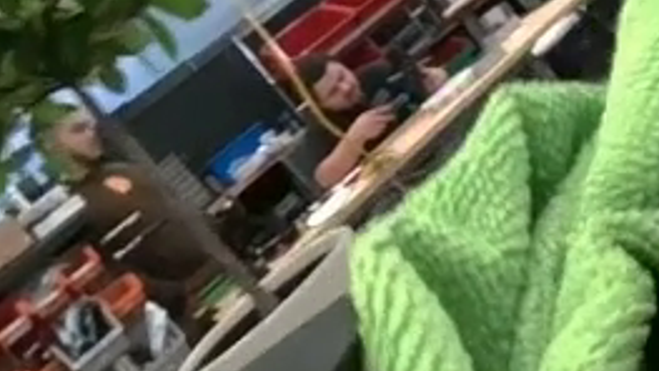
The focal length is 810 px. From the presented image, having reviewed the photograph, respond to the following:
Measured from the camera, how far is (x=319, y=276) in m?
0.427

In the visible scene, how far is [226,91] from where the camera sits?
177.08 inches

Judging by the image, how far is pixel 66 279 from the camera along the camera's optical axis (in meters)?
2.043

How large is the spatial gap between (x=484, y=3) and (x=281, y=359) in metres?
4.070

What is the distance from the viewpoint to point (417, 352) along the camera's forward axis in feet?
0.276

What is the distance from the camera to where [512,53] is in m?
2.566

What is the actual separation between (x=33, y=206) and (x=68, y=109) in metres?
1.717

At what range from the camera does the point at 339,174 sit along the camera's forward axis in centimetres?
273.2

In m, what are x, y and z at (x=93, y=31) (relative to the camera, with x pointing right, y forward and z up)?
(-0.128, 0.465, 0.085)

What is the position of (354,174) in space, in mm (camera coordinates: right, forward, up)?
(87, 2591, 36)

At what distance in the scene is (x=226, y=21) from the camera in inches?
176.05

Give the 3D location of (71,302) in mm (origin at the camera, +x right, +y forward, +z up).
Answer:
(-610, 2026, -279)

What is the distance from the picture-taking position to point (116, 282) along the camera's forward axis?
6.742 ft

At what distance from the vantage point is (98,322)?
203.1cm

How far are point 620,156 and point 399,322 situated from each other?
0.100ft

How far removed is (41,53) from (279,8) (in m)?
4.123
